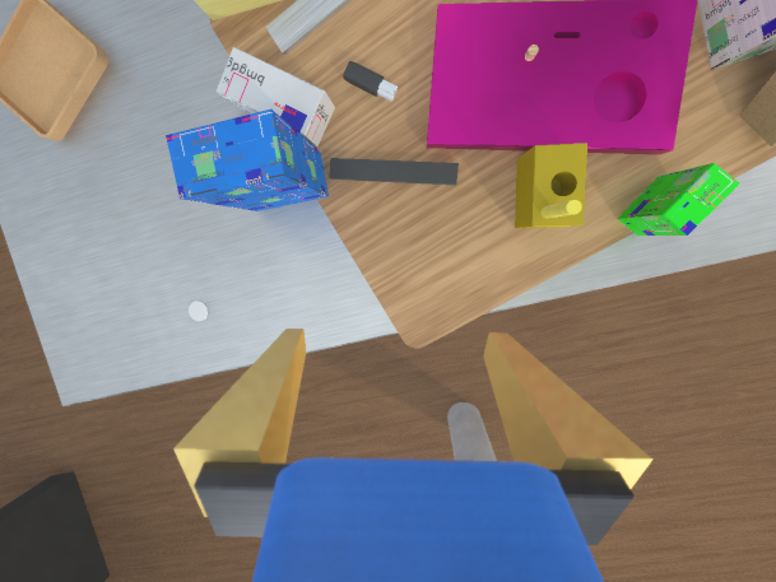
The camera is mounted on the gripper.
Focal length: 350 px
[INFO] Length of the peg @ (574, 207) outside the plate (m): 0.046
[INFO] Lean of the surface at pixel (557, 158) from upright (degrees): 90
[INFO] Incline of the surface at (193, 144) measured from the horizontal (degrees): 0
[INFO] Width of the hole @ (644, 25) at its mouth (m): 0.020
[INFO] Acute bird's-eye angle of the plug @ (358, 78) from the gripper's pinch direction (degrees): 27
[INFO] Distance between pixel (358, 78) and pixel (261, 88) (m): 0.086
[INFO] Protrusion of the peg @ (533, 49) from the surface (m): 0.010
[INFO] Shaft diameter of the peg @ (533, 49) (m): 0.008
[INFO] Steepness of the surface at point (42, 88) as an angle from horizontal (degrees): 0
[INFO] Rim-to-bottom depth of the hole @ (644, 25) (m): 0.008
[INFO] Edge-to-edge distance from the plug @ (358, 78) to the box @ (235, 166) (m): 0.067
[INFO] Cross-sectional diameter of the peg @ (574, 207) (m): 0.009
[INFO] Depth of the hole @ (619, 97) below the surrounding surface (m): 0.010
